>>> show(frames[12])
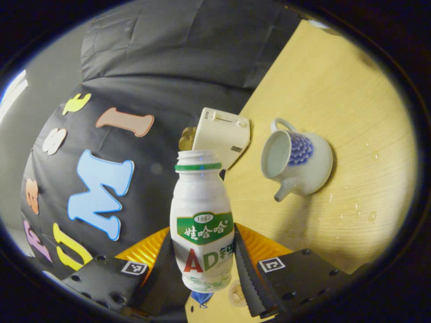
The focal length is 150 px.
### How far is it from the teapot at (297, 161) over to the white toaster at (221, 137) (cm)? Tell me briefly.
Around 29.7 centimetres, point to point.

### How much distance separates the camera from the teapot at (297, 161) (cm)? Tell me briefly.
12.1 centimetres, roughly.

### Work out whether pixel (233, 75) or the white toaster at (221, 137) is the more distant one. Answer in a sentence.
My answer is pixel (233, 75).

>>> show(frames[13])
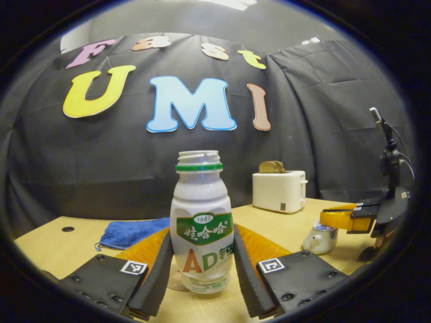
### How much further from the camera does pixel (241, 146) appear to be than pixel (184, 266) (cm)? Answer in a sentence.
Pixel (241, 146) is farther by 55.8 centimetres.

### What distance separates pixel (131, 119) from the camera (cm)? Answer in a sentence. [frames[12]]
It's 59.0 centimetres away.

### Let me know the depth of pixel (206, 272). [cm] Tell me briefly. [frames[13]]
Roughly 9.4 centimetres from the viewpoint.

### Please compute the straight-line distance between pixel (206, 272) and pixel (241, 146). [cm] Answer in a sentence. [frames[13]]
They're about 60.7 centimetres apart.

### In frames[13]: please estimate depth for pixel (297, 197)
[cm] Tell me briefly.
46.0 centimetres.

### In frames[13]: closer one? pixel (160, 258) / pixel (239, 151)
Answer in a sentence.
I'd say pixel (160, 258).

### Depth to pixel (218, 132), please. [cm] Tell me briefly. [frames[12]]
Estimated at 39.7 centimetres.

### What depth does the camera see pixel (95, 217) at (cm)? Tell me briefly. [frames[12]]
Maybe 38.9 centimetres.

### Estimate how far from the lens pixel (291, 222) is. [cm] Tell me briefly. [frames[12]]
16.5 centimetres or so.

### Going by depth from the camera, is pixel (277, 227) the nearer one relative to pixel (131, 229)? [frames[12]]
yes

